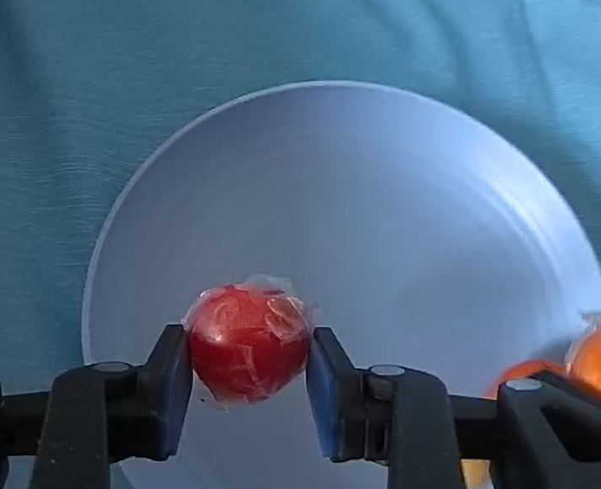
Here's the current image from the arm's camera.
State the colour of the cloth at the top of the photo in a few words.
Teal blue
Could you check which is nearer to the camera, the spot at 61,274 or the spot at 501,56?
the spot at 61,274
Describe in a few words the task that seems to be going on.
Gripping a wrapped red item
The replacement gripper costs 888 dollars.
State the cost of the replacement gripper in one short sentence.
The replacement gripper costs 888 dollars.
What's the range from the camera to the spot at 115,151?
0.251 metres
Which object, the spot at 151,409 or the pale blue plate @ 355,167, has more distance to the camera?
the pale blue plate @ 355,167
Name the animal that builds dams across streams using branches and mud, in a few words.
The beaver
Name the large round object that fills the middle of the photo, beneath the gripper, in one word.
Plate
